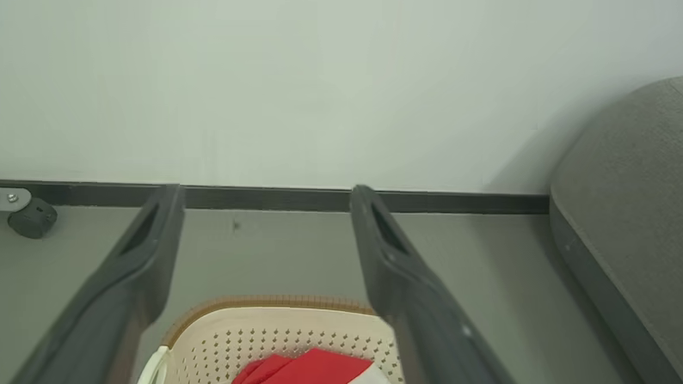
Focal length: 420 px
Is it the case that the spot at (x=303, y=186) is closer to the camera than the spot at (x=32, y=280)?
No
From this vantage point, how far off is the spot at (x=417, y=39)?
Its depth is about 21.6 inches.
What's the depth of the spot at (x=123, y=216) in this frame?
I'd say 24.4 inches.
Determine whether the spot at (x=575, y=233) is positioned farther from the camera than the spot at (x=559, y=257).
No
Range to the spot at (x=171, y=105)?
I'd say 21.1 inches.
